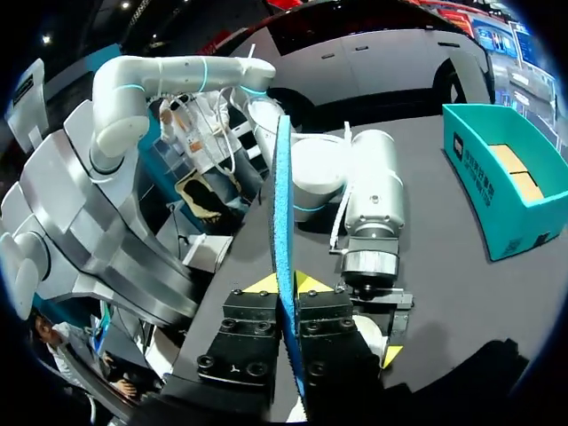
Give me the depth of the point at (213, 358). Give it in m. Around 0.05 m
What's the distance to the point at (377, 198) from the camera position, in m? Around 0.24 m
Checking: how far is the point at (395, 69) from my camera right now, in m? Around 1.50 m
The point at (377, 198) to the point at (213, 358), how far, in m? Around 0.25 m
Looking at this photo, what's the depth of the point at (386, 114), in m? Around 1.96 m
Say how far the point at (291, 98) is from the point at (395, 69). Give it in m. Around 1.41 m
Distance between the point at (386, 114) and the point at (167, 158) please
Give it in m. Around 2.71 m
